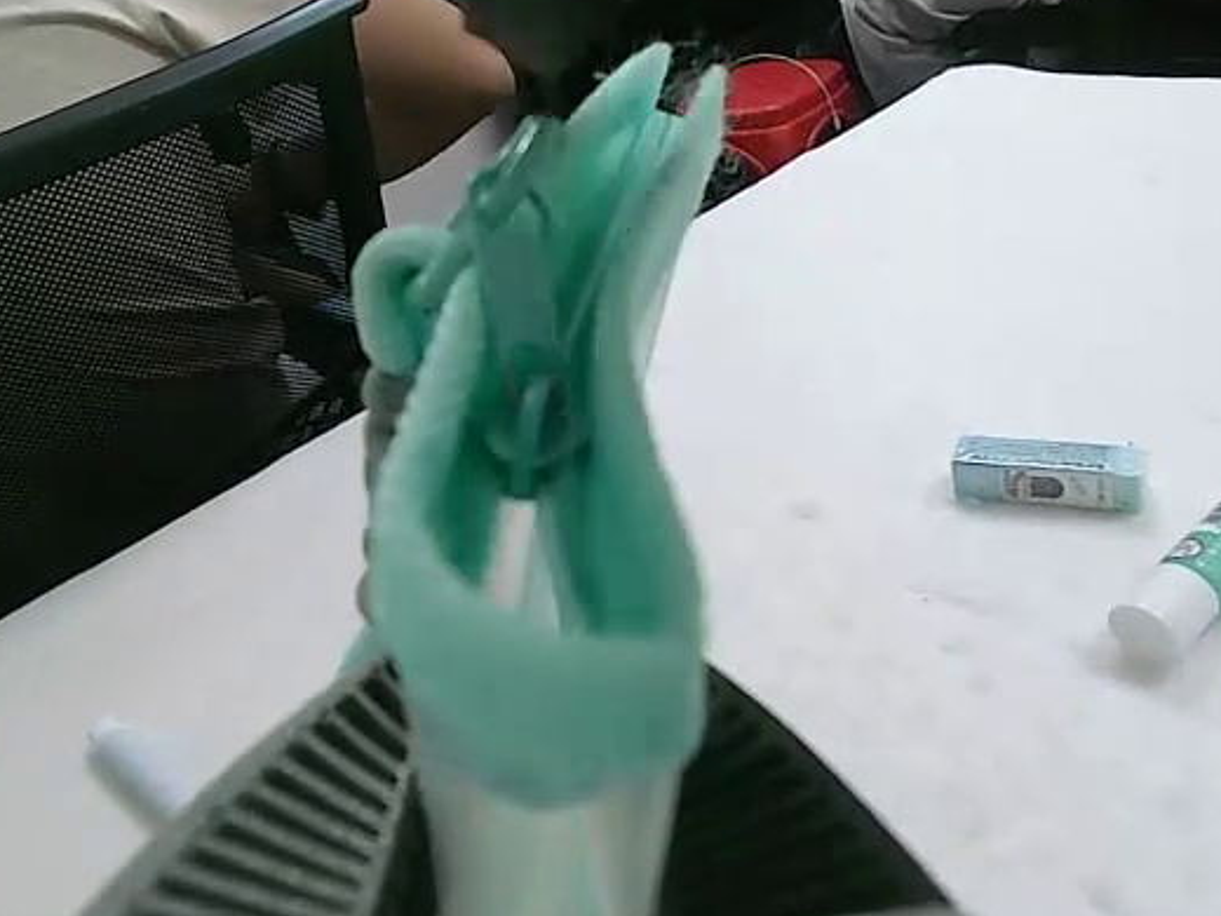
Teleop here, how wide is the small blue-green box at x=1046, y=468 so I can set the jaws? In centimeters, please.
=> The small blue-green box at x=1046, y=468: about 2.1 centimeters.
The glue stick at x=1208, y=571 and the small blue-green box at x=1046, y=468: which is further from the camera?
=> The small blue-green box lies farther out.
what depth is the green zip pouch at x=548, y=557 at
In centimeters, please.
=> 10.7 centimeters, roughly.
